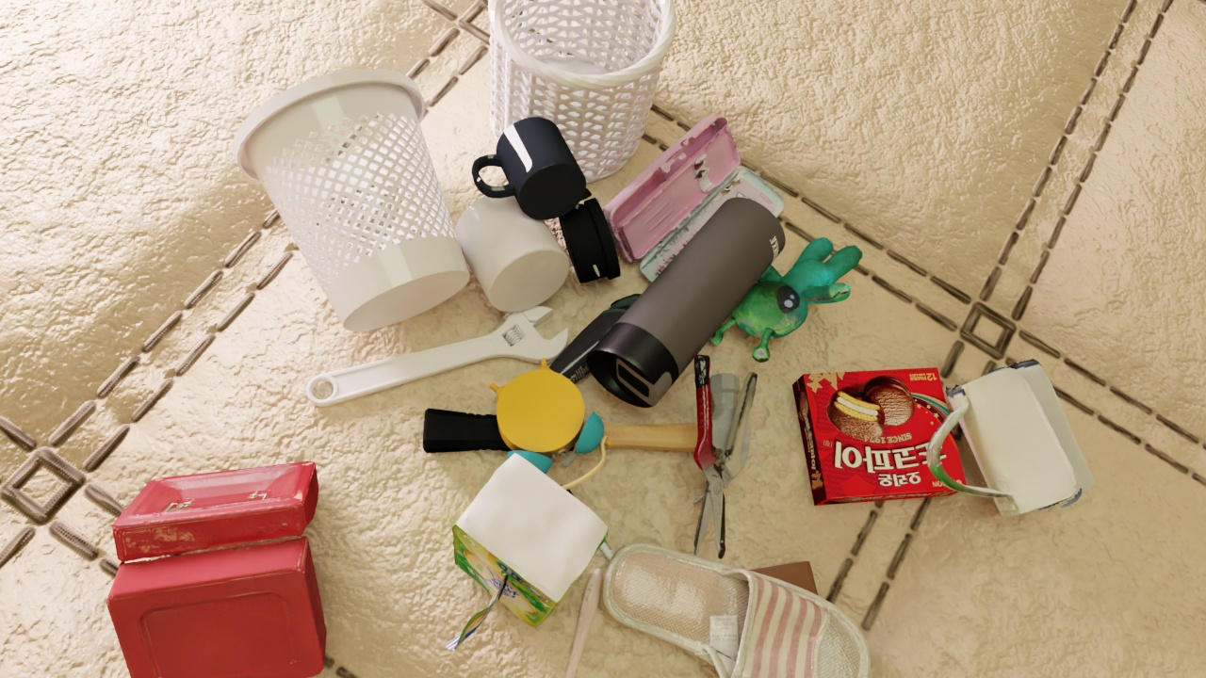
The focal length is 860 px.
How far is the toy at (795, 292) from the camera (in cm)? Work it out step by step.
Opposite edges: (718, 344), (840, 248)
True span ≈ 17.1 cm
Span in pixels = √((840 − 718)² + (344 − 248)²) = 155 px
Depth = focal length × true span ÷ span in pixels = 860 × 17.1 ÷ 155 = 94.9 cm
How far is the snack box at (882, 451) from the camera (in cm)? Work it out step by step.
Opposite edges: (802, 439), (955, 439)
True span ≈ 16.2 cm
Span in pixels = 955 − 802 = 153 px
Depth = focal length × true span ÷ span in pixels = 860 × 16.2 ÷ 153 = 91.1 cm
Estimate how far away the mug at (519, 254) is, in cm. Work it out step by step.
Opposite edges: (481, 196), (541, 303)
True span ≈ 12.9 cm
Span in pixels = √((541 − 481)² + (303 − 196)²) = 123 px
Depth = focal length × true span ÷ span in pixels = 860 × 12.9 ÷ 123 = 90.2 cm
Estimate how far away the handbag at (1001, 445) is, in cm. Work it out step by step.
Opposite edges: (973, 379), (1032, 511)
True span ≈ 14.7 cm
Span in pixels = √((1032 − 973)² + (511 − 379)²) = 145 px
Depth = focal length × true span ÷ span in pixels = 860 × 14.7 ÷ 145 = 87.2 cm
